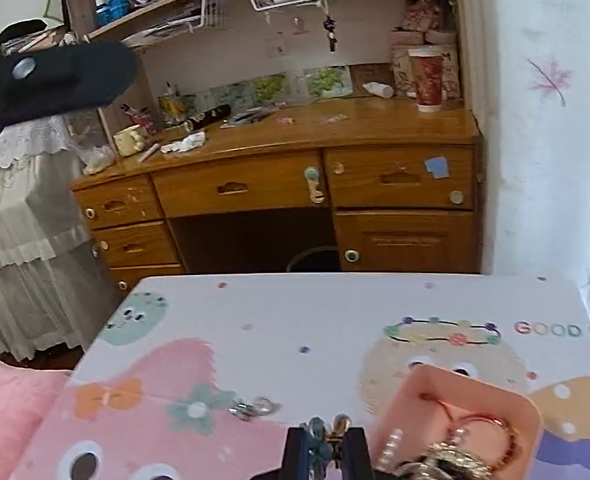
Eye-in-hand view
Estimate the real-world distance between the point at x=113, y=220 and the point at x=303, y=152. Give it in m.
approx. 0.67 metres
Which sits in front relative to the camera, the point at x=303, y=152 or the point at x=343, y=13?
the point at x=303, y=152
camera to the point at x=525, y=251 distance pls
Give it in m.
approx. 0.52 metres
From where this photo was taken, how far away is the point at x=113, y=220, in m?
approx. 1.23 metres
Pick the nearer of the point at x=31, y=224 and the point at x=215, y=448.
the point at x=215, y=448
